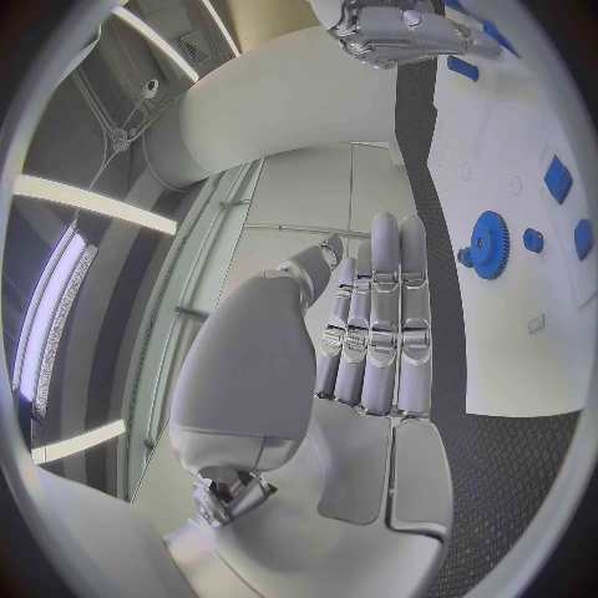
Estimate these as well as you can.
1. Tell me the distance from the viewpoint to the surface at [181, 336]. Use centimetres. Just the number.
121.1
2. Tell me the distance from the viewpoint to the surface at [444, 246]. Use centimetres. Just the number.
22.9
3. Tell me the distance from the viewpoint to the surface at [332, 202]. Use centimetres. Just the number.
117.2
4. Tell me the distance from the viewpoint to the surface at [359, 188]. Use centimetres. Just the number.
117.7
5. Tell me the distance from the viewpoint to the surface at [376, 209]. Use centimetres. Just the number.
109.8
